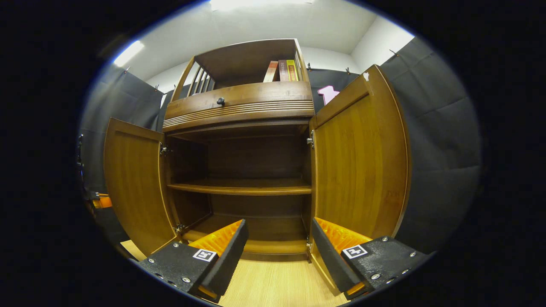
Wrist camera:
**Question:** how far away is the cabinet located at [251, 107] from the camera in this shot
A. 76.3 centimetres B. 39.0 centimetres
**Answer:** B.

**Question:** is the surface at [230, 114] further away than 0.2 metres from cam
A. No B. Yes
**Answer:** B.

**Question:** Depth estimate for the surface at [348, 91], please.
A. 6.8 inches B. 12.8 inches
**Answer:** A.

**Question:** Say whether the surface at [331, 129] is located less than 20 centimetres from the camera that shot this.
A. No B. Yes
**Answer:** A.

